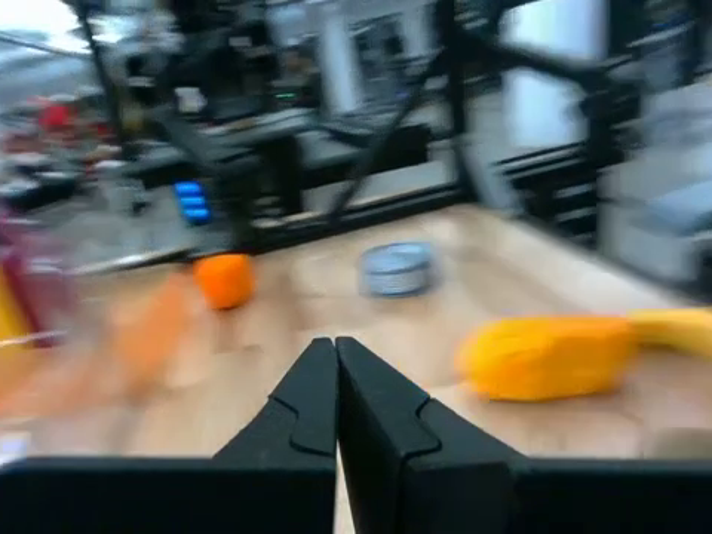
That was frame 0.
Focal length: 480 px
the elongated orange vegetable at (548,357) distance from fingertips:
26 cm
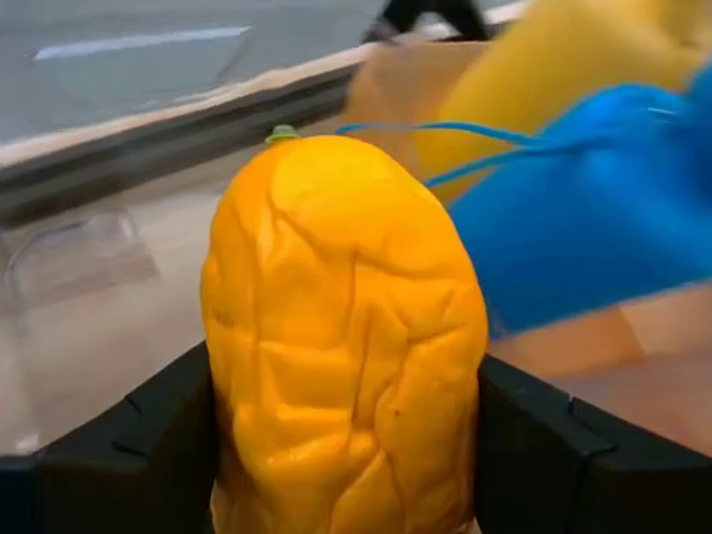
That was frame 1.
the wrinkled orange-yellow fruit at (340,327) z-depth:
8 cm
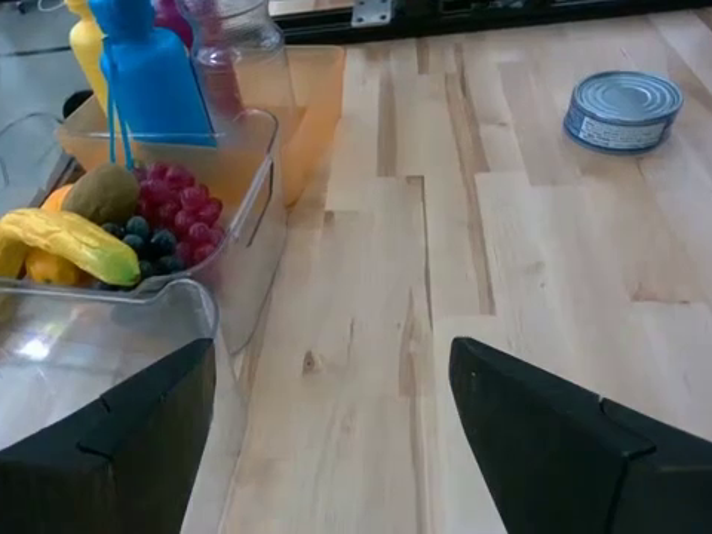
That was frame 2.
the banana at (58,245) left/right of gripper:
left
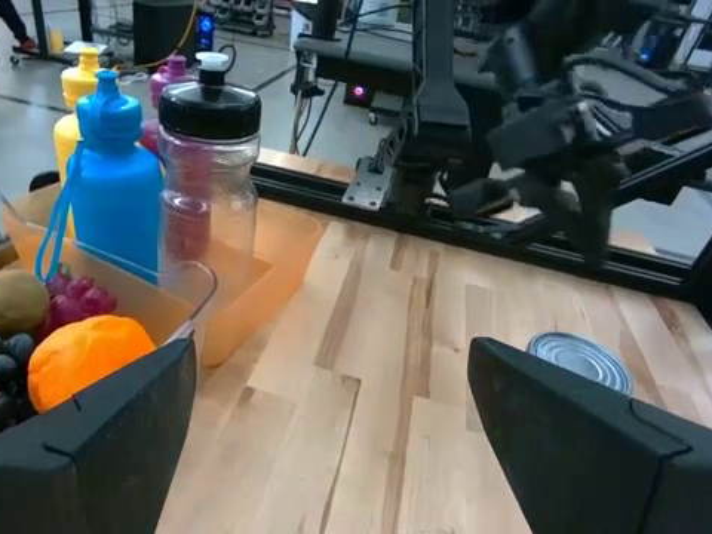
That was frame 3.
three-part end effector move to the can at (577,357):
right by 23 cm, down by 15 cm and forward by 26 cm
